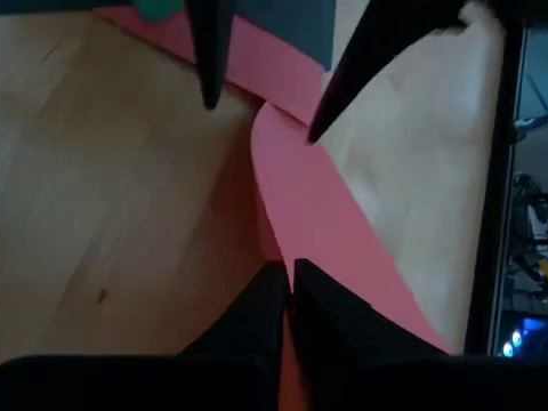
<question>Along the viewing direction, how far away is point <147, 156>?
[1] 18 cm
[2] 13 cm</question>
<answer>1</answer>
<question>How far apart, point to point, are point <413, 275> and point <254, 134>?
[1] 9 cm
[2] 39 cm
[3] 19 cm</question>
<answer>3</answer>
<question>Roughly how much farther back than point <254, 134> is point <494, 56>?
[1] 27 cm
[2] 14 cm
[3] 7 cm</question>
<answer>1</answer>
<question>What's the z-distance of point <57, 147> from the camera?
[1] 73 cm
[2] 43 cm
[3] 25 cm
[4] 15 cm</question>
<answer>4</answer>
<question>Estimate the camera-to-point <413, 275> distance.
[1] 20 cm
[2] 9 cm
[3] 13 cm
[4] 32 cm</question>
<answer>4</answer>
